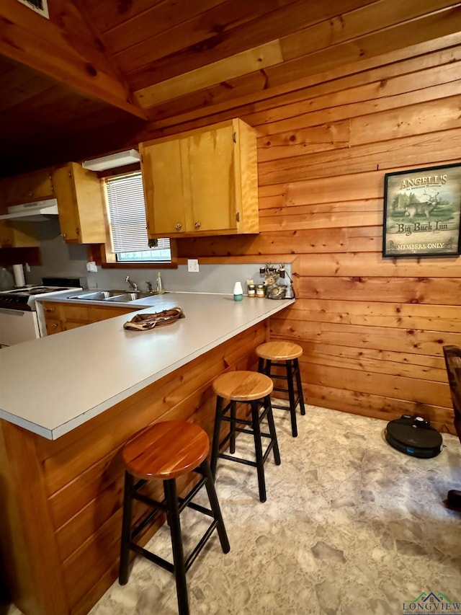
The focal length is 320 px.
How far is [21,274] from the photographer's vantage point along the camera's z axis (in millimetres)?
4051

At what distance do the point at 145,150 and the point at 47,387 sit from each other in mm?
2191

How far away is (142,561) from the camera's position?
140cm

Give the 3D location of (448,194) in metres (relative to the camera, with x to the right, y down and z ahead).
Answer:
(1.34, -0.70, 1.95)

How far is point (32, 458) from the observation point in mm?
967

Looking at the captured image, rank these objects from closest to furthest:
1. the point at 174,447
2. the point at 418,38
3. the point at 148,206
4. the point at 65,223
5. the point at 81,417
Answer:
the point at 81,417 → the point at 174,447 → the point at 418,38 → the point at 148,206 → the point at 65,223

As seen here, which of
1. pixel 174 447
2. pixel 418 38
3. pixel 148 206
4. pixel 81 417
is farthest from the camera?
pixel 148 206

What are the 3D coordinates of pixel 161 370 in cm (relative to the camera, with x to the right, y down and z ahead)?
(-25, 23, 115)

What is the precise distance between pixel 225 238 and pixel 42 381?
1.97 meters

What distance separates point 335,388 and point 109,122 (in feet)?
10.4

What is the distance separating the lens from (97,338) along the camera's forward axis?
5.17 ft

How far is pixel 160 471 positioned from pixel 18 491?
0.44 m

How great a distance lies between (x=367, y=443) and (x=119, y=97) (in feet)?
10.7

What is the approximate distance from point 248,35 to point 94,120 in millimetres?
1701

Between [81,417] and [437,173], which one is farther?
[437,173]

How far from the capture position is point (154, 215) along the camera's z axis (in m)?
2.67

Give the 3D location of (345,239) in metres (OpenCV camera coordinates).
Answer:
(0.83, -0.49, 2.29)

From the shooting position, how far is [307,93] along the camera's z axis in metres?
2.23

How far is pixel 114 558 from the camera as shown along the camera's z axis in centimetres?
131

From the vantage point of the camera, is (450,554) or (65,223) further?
(65,223)

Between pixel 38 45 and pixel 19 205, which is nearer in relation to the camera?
pixel 38 45

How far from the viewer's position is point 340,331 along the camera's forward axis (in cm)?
245

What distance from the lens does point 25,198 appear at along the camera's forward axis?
11.3 ft
